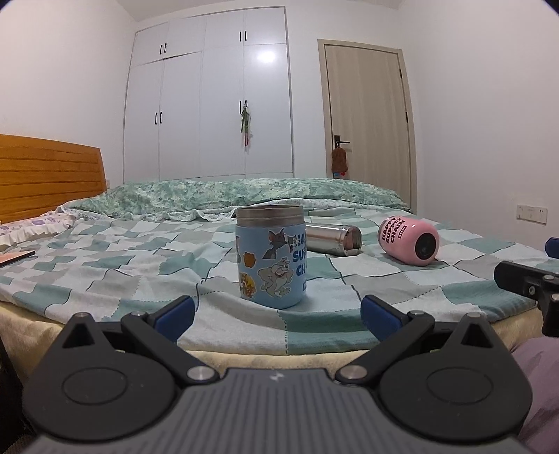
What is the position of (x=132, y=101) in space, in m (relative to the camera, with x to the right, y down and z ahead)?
(-1.522, -1.378, 2.165)

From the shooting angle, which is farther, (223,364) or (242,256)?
(242,256)

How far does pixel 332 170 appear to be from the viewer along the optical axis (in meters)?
2.274

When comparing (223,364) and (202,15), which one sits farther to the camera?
(202,15)

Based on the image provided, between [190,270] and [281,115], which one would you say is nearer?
[190,270]

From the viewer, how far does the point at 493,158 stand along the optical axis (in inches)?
49.38

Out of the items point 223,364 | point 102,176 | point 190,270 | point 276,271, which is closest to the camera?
point 223,364

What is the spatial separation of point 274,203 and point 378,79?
6.535 ft

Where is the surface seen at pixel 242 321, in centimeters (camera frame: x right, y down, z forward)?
(-3.6, 8.9, 25.3)

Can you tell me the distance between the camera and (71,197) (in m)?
1.423

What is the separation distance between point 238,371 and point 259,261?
0.696ft

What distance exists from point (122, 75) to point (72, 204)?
71.64 inches

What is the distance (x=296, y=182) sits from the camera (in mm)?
1208

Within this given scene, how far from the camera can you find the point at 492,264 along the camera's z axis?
0.320m

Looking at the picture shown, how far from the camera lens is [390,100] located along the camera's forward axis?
2164 mm

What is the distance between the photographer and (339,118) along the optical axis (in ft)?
7.246

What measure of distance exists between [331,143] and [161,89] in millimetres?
1768

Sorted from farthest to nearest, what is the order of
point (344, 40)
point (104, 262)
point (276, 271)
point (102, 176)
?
point (344, 40)
point (102, 176)
point (104, 262)
point (276, 271)

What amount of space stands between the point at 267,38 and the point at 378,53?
1134 millimetres

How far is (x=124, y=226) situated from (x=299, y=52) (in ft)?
7.344

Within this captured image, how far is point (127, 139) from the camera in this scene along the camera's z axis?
2238 millimetres

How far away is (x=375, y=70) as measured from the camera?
6.919ft

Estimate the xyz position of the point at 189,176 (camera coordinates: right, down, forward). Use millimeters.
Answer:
(-828, -527, 2305)
